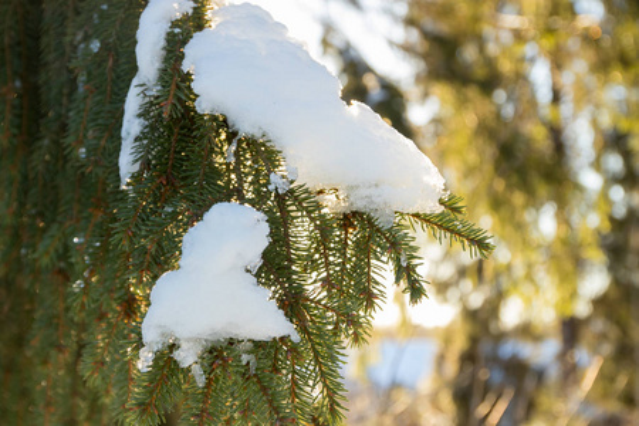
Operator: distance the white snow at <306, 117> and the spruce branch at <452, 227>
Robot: ~16 centimeters.
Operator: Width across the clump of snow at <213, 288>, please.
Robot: ~11 centimeters.
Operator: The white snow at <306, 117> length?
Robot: ~26 centimeters.
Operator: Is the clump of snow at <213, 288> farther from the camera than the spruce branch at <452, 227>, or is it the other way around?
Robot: The spruce branch.
